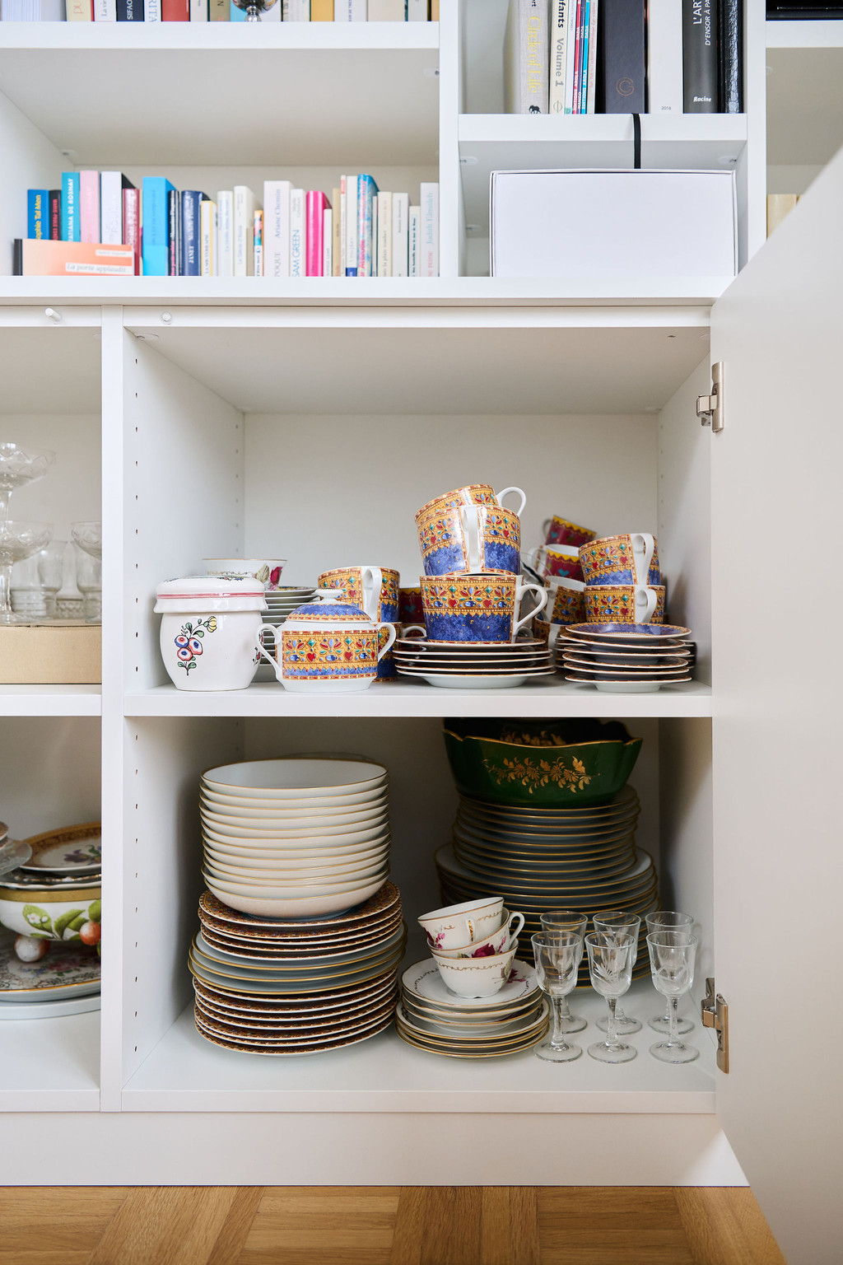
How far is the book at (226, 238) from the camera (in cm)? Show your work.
Edges: (225, 190), (224, 276)
True size ~ 11.7 cm
Apparent size = sqrt((225 - 224)**2 + (276 - 190)**2) = 86 px
Focal length ~ 820 px
Distance = focal length * true size / apparent size = 820 * 11.7 / 86 = 111.6 cm
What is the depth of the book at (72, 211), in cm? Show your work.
Edges: (70, 172), (70, 241)
True size ~ 9.3 cm
Apparent size = 241 - 172 = 69 px
Distance = focal length * true size / apparent size = 820 * 9.3 / 69 = 110.5 cm
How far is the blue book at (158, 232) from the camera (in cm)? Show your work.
Edges: (157, 176), (157, 275)
True size ~ 13.3 cm
Apparent size = 275 - 176 = 99 px
Distance = focal length * true size / apparent size = 820 * 13.3 / 99 = 110.2 cm
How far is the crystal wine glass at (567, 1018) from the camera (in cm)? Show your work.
Edges: (564, 911), (564, 1033)
True size ~ 14.6 cm
Apparent size = 1033 - 911 = 122 px
Distance = focal length * true size / apparent size = 820 * 14.6 / 122 = 98.1 cm
